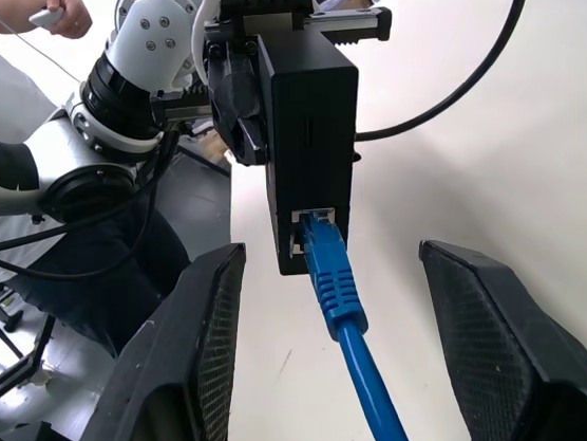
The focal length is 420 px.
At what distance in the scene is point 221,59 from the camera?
143 mm

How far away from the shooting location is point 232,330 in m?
0.083

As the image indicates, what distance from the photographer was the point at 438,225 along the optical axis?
252 mm

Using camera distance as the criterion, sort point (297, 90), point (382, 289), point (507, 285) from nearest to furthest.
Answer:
point (507, 285) → point (297, 90) → point (382, 289)

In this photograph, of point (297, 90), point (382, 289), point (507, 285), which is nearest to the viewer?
point (507, 285)

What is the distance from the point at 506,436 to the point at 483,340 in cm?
1.5

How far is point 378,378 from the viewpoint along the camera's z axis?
0.075 meters

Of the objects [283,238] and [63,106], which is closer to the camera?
[283,238]

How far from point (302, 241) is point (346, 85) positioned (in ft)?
0.153

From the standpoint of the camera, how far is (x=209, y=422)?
6.4 cm

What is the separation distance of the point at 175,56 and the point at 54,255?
1.824 feet

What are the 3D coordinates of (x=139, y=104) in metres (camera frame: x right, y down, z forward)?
(-0.092, -0.070, 0.248)

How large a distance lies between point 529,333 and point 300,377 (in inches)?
7.23

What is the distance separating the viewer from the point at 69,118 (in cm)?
27.6

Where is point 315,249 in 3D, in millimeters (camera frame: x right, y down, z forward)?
(6, 8, 110)

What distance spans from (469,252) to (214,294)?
5.4cm

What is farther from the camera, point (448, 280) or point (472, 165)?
point (472, 165)

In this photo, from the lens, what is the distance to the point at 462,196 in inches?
10.16

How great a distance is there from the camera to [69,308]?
71.6cm

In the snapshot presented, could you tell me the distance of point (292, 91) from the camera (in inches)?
3.89

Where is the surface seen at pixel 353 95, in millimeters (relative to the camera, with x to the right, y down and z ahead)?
(15, -31, 103)

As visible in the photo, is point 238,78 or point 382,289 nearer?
point 238,78

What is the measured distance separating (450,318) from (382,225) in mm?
192
